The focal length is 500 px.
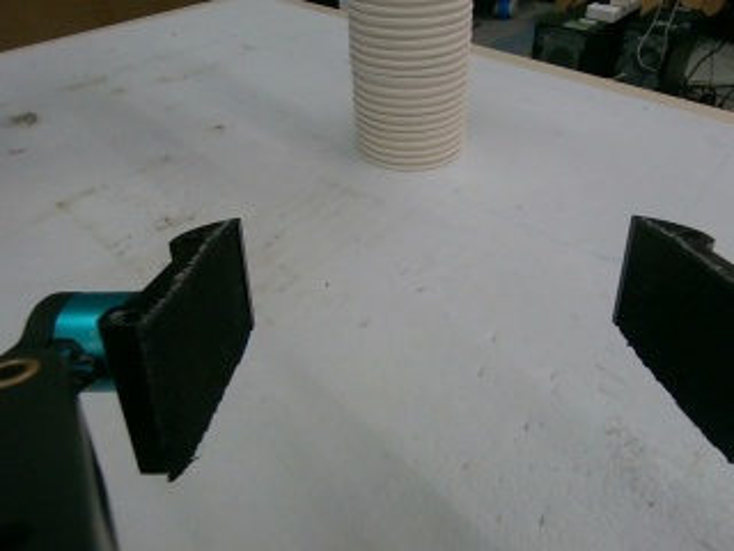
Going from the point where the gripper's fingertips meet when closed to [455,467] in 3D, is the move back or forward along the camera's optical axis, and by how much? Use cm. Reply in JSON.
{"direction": "forward", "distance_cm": 5.8}

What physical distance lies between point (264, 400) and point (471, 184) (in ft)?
0.587

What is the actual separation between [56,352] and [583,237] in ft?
0.804

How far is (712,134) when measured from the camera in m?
0.332

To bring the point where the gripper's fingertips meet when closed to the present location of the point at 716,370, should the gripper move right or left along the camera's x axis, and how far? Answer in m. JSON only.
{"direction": "right", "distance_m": 0.042}

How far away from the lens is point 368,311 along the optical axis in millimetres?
226

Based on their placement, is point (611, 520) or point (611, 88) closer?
point (611, 520)

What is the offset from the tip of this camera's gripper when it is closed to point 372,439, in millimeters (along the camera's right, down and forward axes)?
(-13, 53, 68)

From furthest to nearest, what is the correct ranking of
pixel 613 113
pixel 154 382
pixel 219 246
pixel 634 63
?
pixel 634 63 → pixel 613 113 → pixel 219 246 → pixel 154 382

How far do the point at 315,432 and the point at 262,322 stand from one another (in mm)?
62

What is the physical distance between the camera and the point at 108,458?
0.181 meters

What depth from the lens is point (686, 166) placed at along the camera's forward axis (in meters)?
0.303

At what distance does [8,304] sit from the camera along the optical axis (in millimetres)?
243

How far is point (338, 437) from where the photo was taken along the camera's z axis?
0.594 ft

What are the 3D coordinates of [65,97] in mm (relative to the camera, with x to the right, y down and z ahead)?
(-248, -147, 423)

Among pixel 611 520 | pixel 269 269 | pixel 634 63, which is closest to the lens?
pixel 611 520

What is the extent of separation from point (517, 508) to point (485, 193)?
7.19 inches

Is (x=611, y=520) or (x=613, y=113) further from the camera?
(x=613, y=113)

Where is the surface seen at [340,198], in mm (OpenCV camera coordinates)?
(-15, -45, 294)

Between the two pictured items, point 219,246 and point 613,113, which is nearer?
point 219,246

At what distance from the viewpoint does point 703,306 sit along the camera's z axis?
0.081 metres

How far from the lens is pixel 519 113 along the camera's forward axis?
0.367 meters

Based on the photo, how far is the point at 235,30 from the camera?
0.541 m

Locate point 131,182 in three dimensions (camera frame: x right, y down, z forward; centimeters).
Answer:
(-14.7, -5.8, 31.9)

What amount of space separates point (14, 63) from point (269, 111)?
285mm

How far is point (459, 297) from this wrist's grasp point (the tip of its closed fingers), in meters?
0.121

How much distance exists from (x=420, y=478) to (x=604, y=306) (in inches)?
4.60
